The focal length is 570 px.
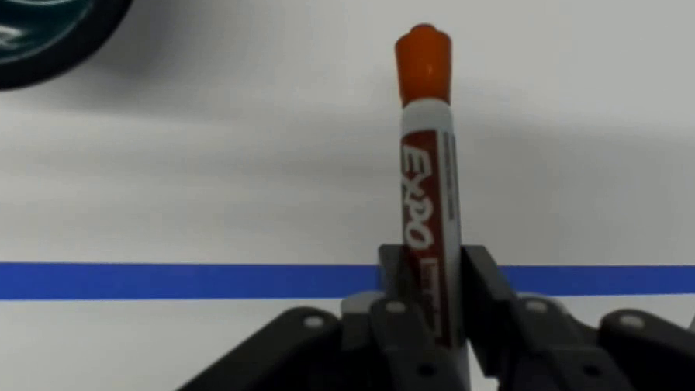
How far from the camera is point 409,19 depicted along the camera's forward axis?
282 millimetres

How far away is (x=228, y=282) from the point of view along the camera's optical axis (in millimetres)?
324

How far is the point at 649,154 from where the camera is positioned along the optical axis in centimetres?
35.3

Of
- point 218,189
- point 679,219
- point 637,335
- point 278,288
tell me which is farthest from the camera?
point 679,219

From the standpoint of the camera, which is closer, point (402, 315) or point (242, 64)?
point (402, 315)

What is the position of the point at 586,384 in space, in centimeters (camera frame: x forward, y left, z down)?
(9.4, -3.9, 3.1)

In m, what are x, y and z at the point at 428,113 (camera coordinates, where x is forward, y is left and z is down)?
(0.166, -0.023, -0.023)

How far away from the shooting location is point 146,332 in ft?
1.07

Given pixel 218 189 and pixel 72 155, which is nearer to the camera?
pixel 72 155

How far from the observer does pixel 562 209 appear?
1.168 ft

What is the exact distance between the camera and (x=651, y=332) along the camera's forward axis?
0.12 metres

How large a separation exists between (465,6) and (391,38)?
0.04m

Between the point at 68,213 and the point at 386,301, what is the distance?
0.711ft

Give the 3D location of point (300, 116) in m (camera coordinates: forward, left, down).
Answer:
(0.290, 0.024, -0.040)

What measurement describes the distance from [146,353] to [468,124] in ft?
0.75

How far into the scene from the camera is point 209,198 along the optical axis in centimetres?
29.8

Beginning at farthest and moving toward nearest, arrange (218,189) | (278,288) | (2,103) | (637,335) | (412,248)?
(278,288), (218,189), (2,103), (412,248), (637,335)

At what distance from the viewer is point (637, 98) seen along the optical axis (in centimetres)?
33.3

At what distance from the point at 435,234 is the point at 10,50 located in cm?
13.9

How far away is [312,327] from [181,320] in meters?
0.23

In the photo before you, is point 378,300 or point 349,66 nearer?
point 378,300

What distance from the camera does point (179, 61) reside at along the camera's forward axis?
0.27 meters

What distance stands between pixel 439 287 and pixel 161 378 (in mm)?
248
